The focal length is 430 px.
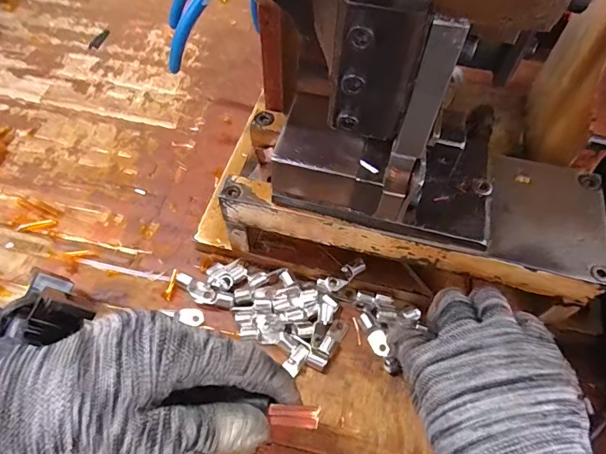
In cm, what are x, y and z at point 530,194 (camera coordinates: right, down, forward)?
(14.6, -2.1, 27.7)

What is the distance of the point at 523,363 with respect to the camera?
209 millimetres

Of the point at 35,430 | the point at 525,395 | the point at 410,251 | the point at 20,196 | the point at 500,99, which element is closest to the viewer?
the point at 35,430

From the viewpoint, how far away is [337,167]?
23.4 cm

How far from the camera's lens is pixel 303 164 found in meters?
0.236

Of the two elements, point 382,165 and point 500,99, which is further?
point 500,99

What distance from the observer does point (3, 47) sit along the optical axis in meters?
0.476

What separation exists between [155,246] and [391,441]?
229 mm

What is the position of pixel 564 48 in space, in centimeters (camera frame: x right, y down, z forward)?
(22.0, -15.0, 36.4)

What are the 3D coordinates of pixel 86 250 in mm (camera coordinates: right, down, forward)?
(-177, 19, 344)

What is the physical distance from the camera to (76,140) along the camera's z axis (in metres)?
0.409

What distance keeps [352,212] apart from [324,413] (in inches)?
5.35

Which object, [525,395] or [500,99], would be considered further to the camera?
[500,99]

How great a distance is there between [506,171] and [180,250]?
250mm

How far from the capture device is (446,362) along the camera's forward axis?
0.720 feet

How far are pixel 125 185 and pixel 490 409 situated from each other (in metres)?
0.332

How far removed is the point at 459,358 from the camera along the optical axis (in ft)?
0.717

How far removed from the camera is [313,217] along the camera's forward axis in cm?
26.7

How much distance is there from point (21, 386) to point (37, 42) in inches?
18.18

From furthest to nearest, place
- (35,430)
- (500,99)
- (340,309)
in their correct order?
(500,99), (340,309), (35,430)

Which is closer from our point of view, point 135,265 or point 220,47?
point 135,265

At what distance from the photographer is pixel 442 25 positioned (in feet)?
0.498

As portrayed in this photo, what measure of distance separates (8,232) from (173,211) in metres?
0.138
